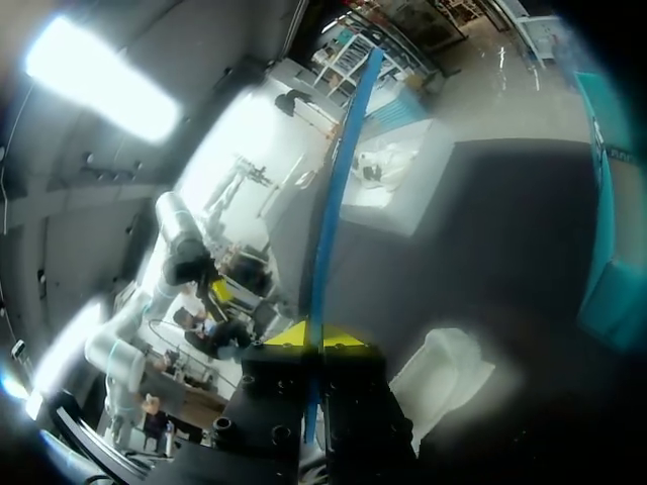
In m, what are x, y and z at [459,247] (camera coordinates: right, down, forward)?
(0.246, 0.004, 0.311)

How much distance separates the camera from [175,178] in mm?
3621

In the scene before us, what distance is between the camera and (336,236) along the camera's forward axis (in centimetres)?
73.3

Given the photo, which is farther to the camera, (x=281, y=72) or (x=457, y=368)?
(x=281, y=72)

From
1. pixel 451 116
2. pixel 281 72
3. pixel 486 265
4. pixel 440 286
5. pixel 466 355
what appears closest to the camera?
pixel 466 355

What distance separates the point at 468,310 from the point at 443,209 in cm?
22.1

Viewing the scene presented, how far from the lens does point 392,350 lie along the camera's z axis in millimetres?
321

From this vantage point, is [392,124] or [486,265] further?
[392,124]

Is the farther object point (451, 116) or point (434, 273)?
point (451, 116)

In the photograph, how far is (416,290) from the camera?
0.350m

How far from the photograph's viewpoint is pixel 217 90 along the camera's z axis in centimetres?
341.8

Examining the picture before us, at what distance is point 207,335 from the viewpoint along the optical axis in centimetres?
188.0

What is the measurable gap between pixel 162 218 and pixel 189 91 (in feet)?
14.486

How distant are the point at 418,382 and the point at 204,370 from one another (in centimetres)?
513.7

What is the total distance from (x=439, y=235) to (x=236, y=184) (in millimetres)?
2303

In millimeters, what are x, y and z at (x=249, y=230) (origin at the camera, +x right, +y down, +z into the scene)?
(-1470, -304, 4451)

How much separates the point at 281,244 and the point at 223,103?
13.897 ft

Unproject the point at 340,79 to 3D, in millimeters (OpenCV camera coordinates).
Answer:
(457, -3320, 3320)

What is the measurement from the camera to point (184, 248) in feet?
1.323

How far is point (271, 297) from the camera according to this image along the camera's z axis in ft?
7.643

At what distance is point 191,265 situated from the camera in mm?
383

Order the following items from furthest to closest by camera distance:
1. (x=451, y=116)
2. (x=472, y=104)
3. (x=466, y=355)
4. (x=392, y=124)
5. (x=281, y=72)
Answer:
(x=281, y=72)
(x=392, y=124)
(x=451, y=116)
(x=472, y=104)
(x=466, y=355)

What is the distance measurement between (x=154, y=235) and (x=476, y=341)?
5.103 m
